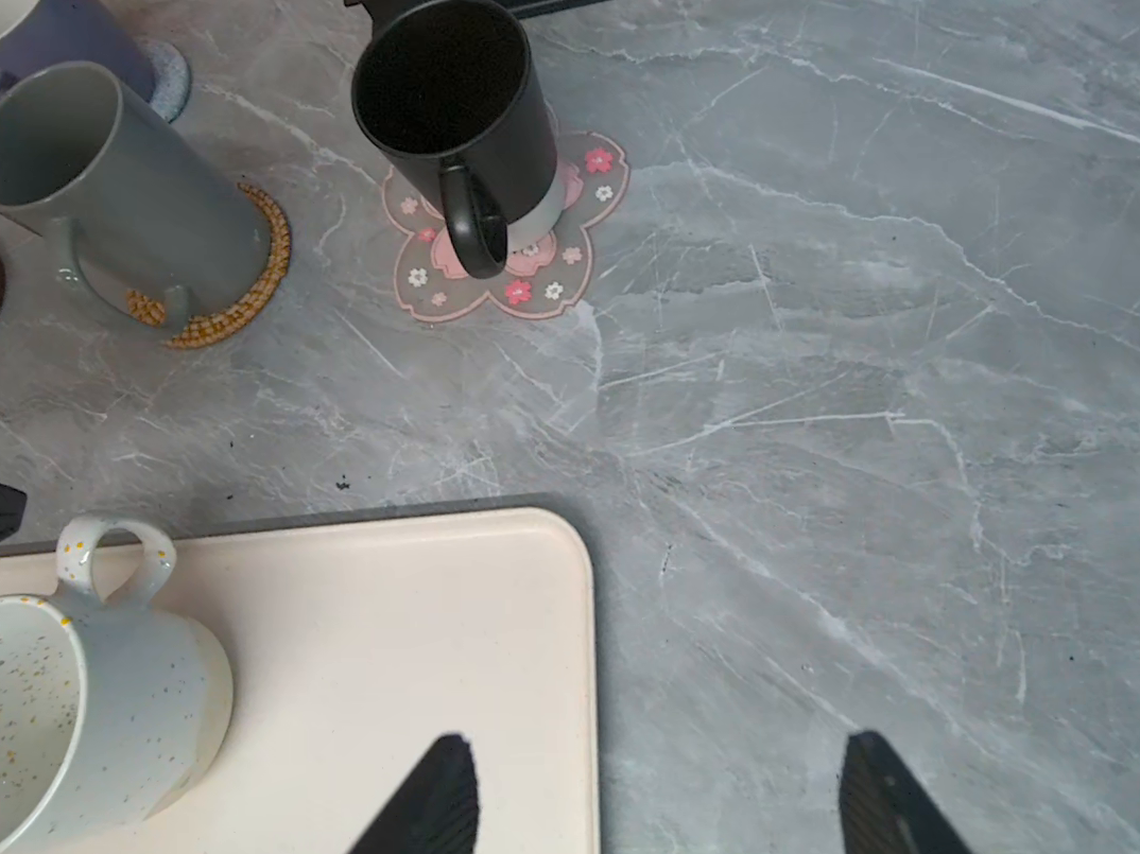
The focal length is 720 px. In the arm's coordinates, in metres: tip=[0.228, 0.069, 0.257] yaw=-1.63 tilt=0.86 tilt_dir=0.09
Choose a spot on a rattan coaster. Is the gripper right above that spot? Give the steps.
Rattan coaster: at (272, 275)
Going straight down, the gripper lands at: (740, 697)
Gap right in the image ≈ -0.271 m
Gap up in the image ≈ 0.220 m
Image right, in the arm's axes = (cos(yaw), sin(yaw)) = (cos(-1.63), sin(-1.63)) = (-0.059, -0.998)
Image up, in the arm's axes = (-sin(yaw), cos(yaw)) = (0.998, -0.059)
Move = gap right × image right + gap up × image up = -0.271 × (-0.059, -0.998) + 0.220 × (0.998, -0.059) = (0.236, 0.257) m
Goal = tip + move = (0.228, 0.069) + (0.236, 0.257) = (0.464, 0.326) m
Length of the move = √(0.236² + 0.257²) = 0.349 m
Lined up (within 0.02 m)? 0.349 ≥ 0.02, so no
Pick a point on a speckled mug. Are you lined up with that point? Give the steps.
Speckled mug: at (36, 715)
Going straight down, the gripper lands at: (740, 697)
Gap right in the image ≈ -0.298 m
Gap up in the image ≈ -0.005 m
Image right, in the arm's axes = (cos(yaw), sin(yaw)) = (cos(-1.63), sin(-1.63)) = (-0.059, -0.998)
Image up, in the arm's axes = (-sin(yaw), cos(yaw)) = (0.998, -0.059)
Move = gap right × image right + gap up × image up = -0.298 × (-0.059, -0.998) + (-0.005) × (0.998, -0.059) = (0.013, 0.298) m
Goal = tip + move = (0.228, 0.069) + (0.013, 0.298) = (0.241, 0.367) m
Length of the move = √(0.013² + 0.298²) = 0.298 m
Lined up (within 0.02 m)? 0.298 ≥ 0.02, so no
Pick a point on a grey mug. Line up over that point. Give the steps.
Grey mug: at (116, 187)
Going straight down, the gripper lands at: (740, 697)
Gap right in the image ≈ -0.279 m
Gap up in the image ≈ 0.213 m
Image right, in the arm's axes = (cos(yaw), sin(yaw)) = (cos(-1.63), sin(-1.63)) = (-0.059, -0.998)
Image up, in the arm's axes = (-sin(yaw), cos(yaw)) = (0.998, -0.059)
Move = gap right × image right + gap up × image up = -0.279 × (-0.059, -0.998) + 0.213 × (0.998, -0.059) = (0.229, 0.266) m
Goal = tip + move = (0.228, 0.069) + (0.229, 0.266) = (0.457, 0.335) m
Length of the move = √(0.229² + 0.266²) = 0.351 m
Lined up before moving (within 0.02 m)? 0.351 ≥ 0.02, so no
